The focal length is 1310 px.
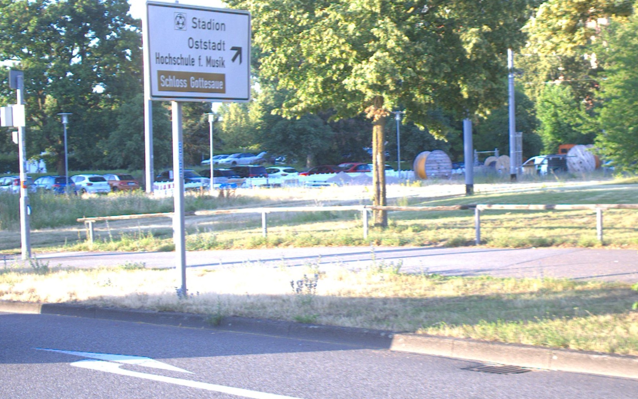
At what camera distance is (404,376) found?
32.7ft

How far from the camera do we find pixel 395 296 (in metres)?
15.4

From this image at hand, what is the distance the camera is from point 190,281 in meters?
17.3

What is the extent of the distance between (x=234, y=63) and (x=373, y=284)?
3.30m

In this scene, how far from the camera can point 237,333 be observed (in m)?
12.8

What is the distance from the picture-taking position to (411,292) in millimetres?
15534

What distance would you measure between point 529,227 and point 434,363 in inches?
582

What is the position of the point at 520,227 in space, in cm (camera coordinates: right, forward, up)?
(385, 2510, -52)

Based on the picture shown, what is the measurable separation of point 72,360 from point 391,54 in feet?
44.3

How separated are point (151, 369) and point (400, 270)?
735cm

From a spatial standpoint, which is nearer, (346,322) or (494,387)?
(494,387)

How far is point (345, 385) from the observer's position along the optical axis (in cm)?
956

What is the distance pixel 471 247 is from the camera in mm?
21558

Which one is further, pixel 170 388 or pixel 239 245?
pixel 239 245

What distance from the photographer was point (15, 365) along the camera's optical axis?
1072 centimetres

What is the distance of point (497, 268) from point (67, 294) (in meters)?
5.99

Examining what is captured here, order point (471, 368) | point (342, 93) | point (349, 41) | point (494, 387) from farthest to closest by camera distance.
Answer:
point (342, 93) > point (349, 41) > point (471, 368) > point (494, 387)

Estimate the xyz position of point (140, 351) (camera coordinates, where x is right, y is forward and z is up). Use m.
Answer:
(-1.57, 11.50, -1.32)

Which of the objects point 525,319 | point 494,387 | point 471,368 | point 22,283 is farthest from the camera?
point 22,283

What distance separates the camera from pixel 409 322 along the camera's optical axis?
12.4m

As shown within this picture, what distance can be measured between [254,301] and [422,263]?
5260mm

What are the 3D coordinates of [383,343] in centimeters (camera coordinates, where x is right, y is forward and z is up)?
(57, 1165, -127)

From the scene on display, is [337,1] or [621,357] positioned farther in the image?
[337,1]
